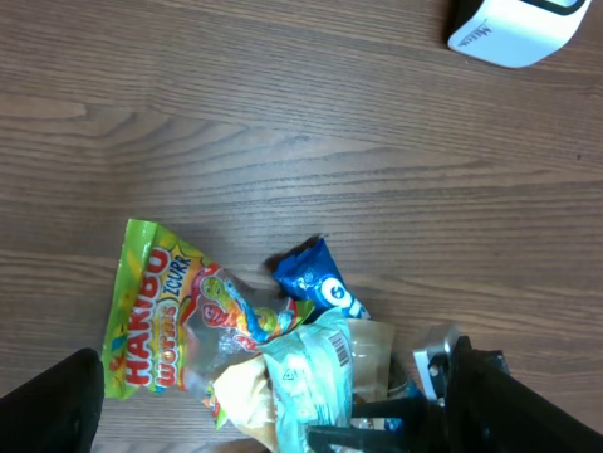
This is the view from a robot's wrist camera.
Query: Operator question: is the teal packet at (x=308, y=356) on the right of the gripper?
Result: yes
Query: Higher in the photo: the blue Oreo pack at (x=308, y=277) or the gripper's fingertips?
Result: the blue Oreo pack at (x=308, y=277)
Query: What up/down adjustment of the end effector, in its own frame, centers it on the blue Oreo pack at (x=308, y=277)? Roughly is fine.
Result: down: 11 cm
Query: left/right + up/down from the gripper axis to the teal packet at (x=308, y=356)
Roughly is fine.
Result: right: 3 cm, down: 14 cm
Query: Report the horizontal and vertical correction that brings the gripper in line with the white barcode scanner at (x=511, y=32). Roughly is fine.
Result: right: 20 cm, up: 7 cm
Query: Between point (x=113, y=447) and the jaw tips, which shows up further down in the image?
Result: point (x=113, y=447)
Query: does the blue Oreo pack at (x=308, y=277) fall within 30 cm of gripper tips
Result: yes
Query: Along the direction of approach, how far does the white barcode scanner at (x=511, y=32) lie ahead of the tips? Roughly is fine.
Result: 31 cm
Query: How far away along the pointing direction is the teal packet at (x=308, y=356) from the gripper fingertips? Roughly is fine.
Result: 15 cm
